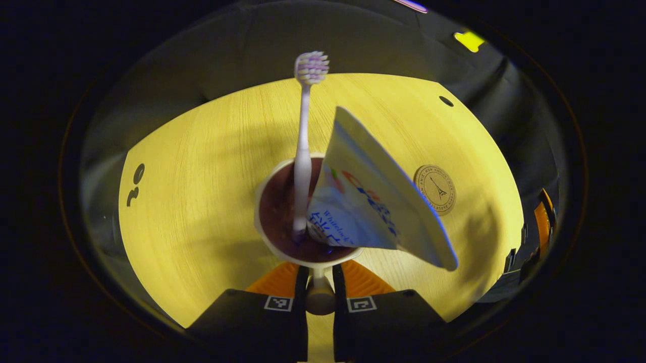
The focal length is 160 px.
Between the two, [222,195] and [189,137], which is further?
[189,137]

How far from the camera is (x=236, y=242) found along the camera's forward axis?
0.548ft

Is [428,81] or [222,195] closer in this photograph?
[222,195]

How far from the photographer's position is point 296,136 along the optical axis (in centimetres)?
22.6

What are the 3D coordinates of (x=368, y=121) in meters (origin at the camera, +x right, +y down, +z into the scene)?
(0.078, -0.125, 0.249)

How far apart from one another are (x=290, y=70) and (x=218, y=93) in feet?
0.531

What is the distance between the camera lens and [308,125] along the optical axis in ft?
0.769

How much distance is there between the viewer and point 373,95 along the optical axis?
281mm

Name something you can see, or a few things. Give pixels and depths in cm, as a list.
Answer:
- wooden desktop (202, 191): 18.2 cm
- round coaster (436, 189): 21.6 cm
- toothpaste tube (373, 201): 5.7 cm
- white toothbrush (303, 151): 10.2 cm
- cream cup (272, 247): 7.9 cm

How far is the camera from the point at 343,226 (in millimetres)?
76

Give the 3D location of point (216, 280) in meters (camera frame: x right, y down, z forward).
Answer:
(-0.139, 0.141, 0.143)

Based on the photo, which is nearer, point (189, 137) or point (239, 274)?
point (239, 274)

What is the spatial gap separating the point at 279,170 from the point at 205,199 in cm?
16.0

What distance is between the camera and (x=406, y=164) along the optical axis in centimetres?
22.6

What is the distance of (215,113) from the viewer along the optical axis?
23.1 cm

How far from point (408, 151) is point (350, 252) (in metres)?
0.223

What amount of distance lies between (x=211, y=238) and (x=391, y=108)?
39.8 cm

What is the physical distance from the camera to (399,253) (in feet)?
0.589
